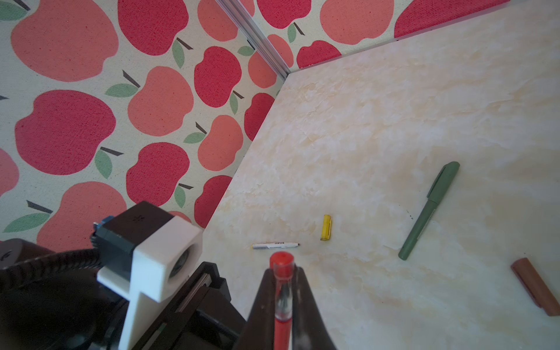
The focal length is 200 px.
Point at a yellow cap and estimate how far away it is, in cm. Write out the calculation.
Location: (326, 227)
Edges: (325, 240), (329, 215)
Size in pixels = sqrt((329 - 325)^2 + (240 - 215)^2) = 25 px
Actual size ≈ 4.1 cm
Depth = focal length * actual size / size in pixels = 200 * 4.1 / 25 = 32.8 cm
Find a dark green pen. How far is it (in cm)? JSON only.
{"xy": [429, 212], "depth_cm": 25.5}
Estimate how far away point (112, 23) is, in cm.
46.7
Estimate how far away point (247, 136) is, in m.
0.739
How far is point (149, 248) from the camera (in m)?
0.090
